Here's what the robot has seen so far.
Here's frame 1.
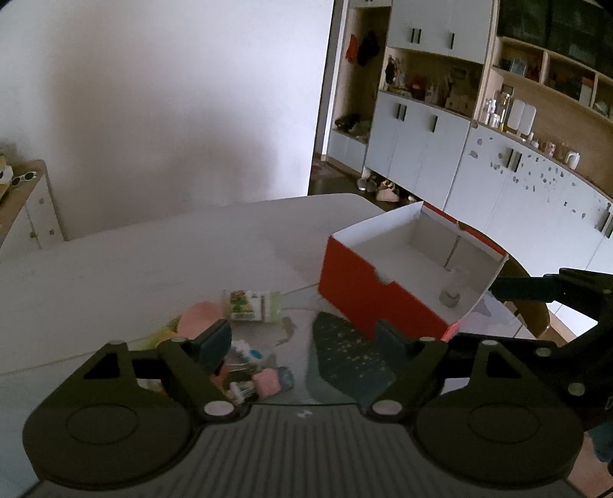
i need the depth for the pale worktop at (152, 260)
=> about 47.2 cm
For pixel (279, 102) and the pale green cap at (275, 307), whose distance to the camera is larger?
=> pixel (279, 102)
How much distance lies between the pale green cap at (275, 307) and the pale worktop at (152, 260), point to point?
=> about 25.8 cm
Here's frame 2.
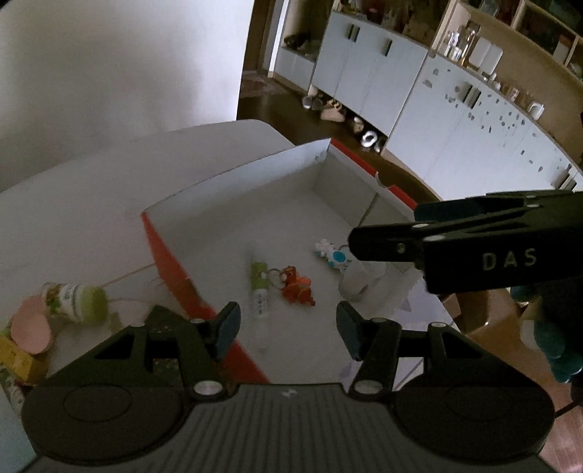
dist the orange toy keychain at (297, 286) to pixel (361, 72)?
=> about 213.7 cm
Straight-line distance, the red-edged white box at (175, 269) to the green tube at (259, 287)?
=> about 11.7 cm
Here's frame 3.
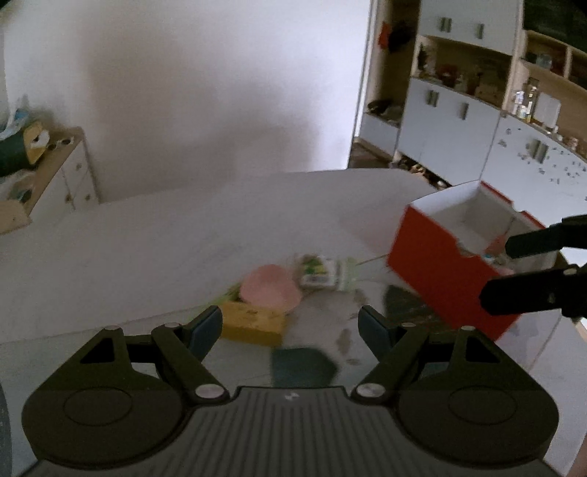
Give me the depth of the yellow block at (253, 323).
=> about 27.4 cm
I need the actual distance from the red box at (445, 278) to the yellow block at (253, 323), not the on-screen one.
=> about 24.0 cm
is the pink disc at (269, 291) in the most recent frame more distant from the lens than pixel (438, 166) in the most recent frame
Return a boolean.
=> false
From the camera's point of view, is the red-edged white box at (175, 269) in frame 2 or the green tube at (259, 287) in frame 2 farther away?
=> the green tube
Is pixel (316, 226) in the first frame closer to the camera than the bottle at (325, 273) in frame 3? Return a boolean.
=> false
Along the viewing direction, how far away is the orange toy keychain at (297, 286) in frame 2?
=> about 32.2 cm
